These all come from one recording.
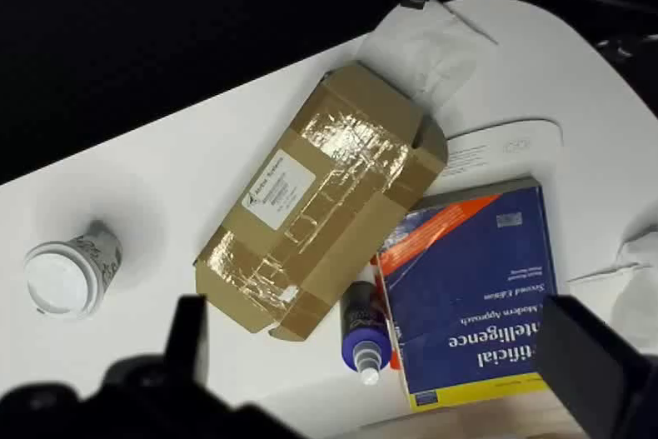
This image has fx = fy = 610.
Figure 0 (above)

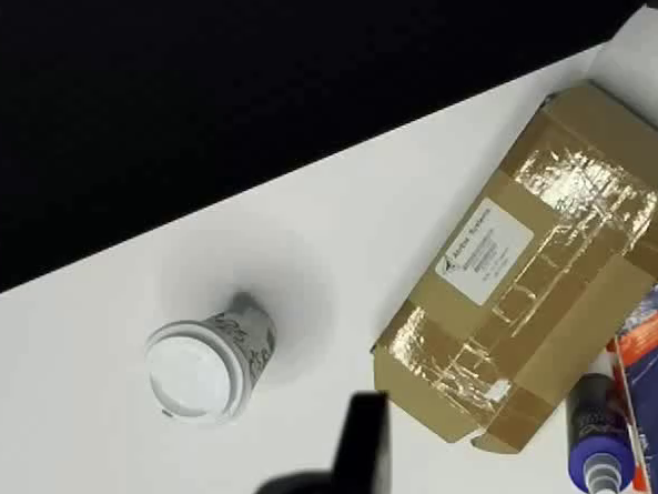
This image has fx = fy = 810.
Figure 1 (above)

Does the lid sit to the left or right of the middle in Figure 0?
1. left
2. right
1. left
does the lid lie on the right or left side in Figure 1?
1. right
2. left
2. left
